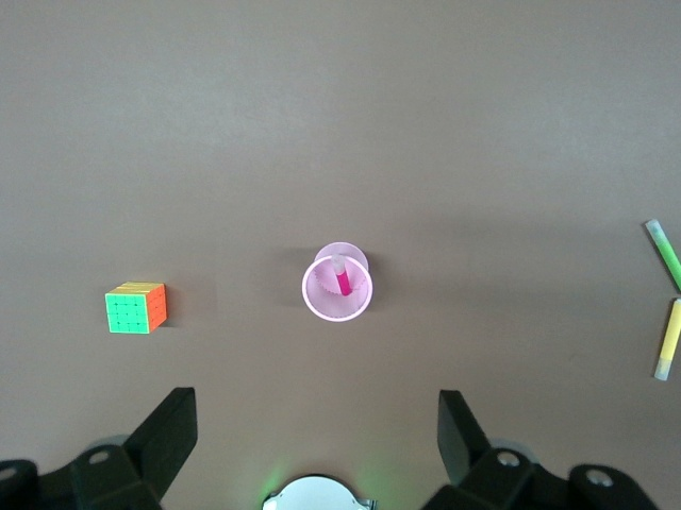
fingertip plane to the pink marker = 35 centimetres
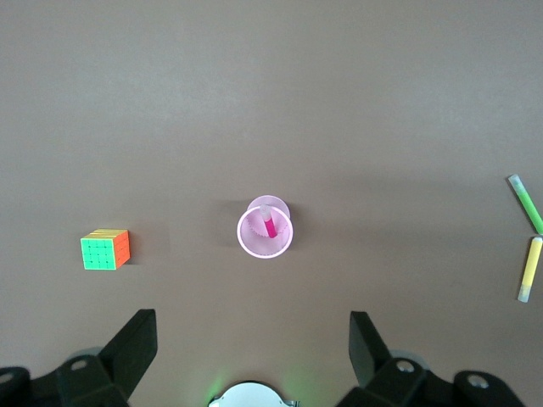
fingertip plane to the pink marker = 37 centimetres
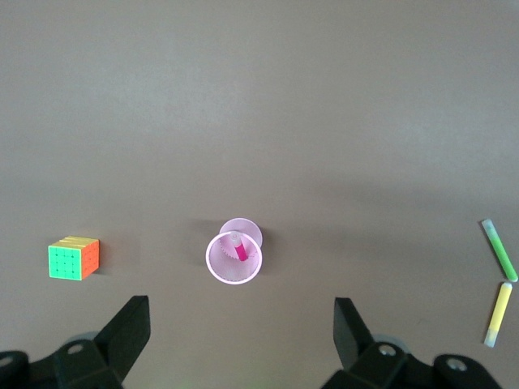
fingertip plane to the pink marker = 31 centimetres
